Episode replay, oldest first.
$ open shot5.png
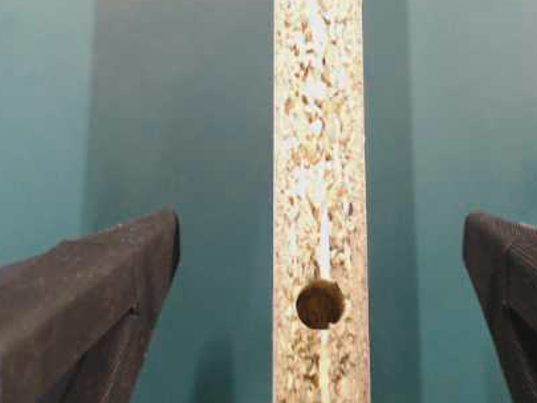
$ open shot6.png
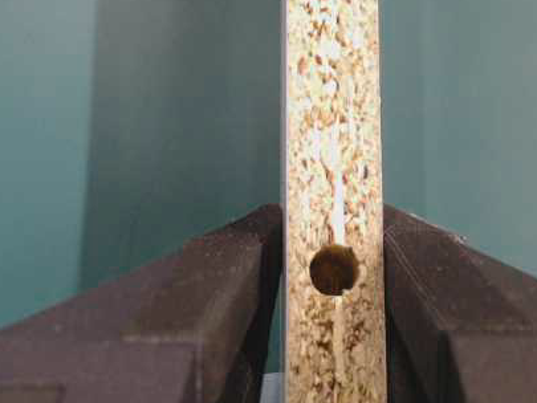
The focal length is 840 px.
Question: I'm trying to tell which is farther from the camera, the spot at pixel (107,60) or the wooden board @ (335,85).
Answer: The spot at pixel (107,60) is farther.

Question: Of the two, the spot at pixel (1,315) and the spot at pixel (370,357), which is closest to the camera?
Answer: The spot at pixel (370,357), I think.

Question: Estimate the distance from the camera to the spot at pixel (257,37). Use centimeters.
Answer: Its depth is about 19.1 cm.

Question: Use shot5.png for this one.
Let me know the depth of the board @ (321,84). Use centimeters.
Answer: Looks like 13.8 cm.

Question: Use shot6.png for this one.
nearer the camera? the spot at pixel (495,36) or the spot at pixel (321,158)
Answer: The nearer one is the spot at pixel (321,158).

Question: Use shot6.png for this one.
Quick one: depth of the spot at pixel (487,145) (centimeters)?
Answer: Close to 18.8 cm.

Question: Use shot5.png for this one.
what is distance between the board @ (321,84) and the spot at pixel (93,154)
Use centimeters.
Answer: Looks like 7.1 cm.

